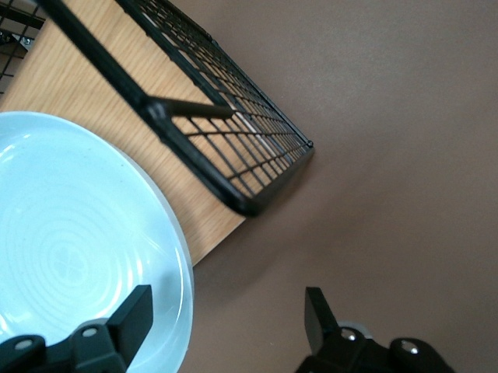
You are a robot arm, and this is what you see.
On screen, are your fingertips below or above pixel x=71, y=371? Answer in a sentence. In the photo, the fingertips are above pixel x=71, y=371.
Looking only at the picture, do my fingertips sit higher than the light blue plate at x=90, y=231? No.
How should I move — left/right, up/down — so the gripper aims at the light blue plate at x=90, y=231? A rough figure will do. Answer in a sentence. The horizontal and vertical correction to target the light blue plate is 8 cm left and 3 cm up.
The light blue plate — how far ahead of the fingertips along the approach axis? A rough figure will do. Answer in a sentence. The fingertips would come level with the light blue plate after a forward move of 2 cm.
